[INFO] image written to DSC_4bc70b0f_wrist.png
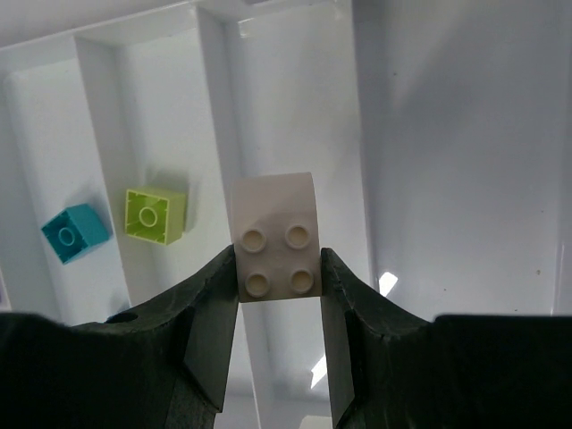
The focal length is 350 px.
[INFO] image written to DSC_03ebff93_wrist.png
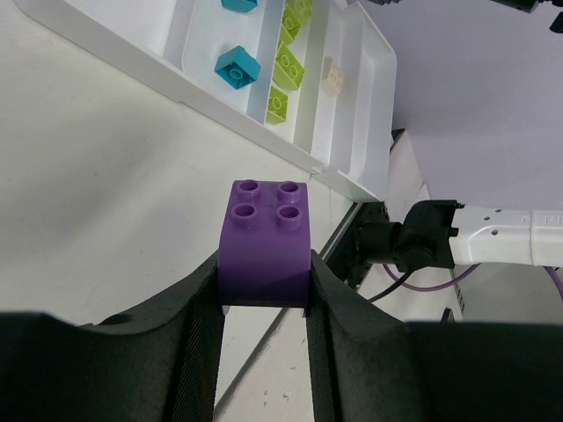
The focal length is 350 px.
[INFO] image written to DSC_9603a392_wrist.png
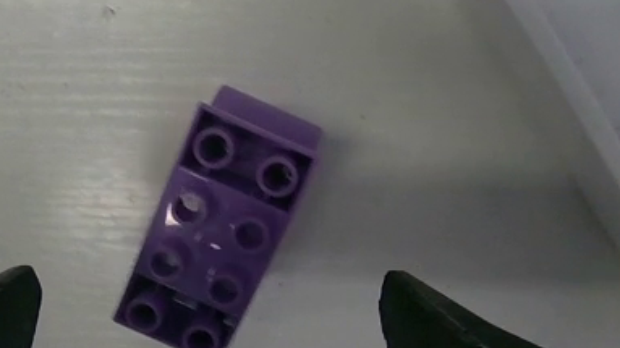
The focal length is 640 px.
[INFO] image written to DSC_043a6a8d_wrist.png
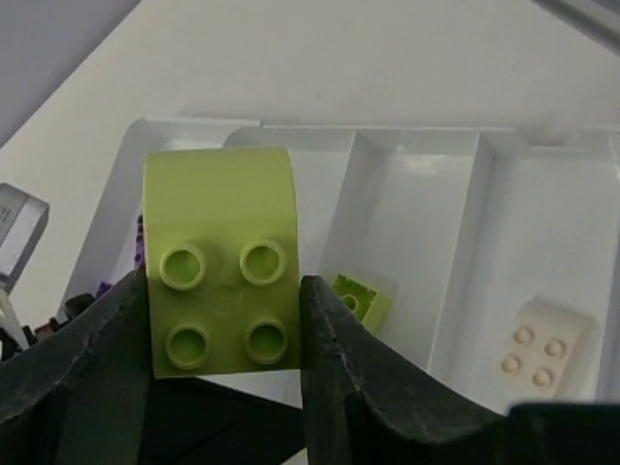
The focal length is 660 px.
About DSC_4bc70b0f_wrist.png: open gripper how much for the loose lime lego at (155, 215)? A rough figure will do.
4 centimetres
